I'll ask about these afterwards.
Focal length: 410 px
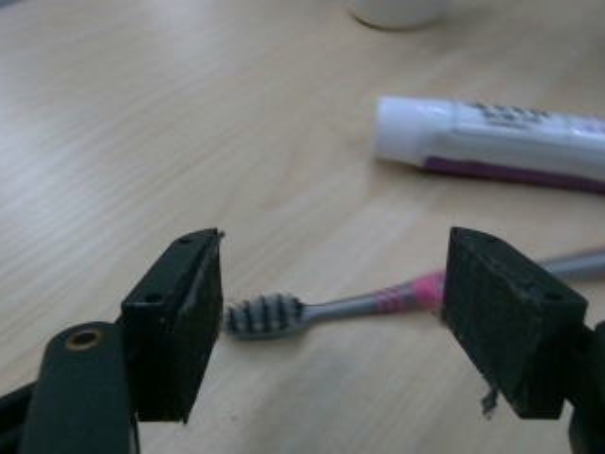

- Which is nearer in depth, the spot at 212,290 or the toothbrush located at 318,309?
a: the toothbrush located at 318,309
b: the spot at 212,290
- b
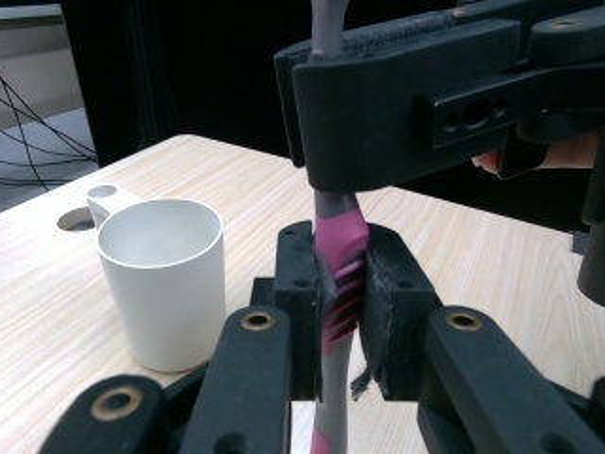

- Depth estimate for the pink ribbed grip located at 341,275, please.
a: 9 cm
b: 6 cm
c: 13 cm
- a
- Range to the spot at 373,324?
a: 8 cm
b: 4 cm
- a
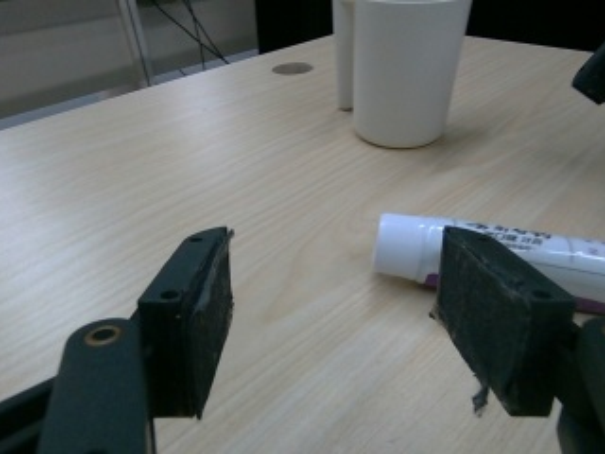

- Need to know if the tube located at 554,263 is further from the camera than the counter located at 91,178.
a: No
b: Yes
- a
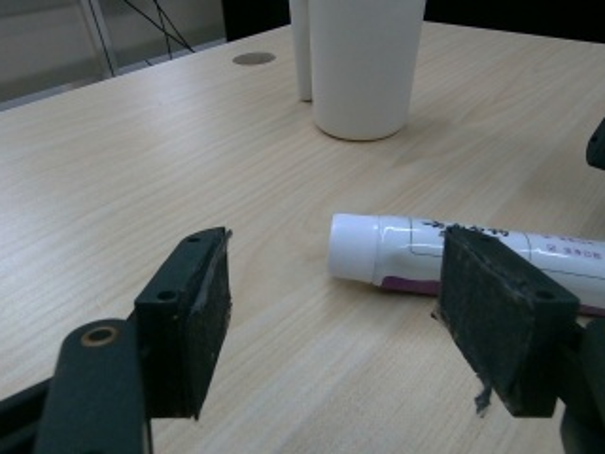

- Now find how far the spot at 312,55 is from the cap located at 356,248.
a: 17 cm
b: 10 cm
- a
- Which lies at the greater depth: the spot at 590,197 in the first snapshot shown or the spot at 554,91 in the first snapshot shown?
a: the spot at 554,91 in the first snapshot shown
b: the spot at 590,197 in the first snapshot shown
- a
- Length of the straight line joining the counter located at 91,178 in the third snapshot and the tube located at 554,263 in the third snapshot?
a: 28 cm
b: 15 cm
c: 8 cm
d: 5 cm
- a
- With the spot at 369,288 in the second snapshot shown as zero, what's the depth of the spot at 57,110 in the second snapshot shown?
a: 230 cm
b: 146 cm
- b
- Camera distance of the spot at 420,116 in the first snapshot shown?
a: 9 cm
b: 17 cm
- b
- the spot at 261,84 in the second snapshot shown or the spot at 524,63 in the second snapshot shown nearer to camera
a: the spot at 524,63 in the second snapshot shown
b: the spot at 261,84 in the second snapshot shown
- a
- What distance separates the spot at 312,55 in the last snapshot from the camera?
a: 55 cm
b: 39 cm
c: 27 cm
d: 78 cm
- c
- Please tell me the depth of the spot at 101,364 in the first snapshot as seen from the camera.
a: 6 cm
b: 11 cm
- a
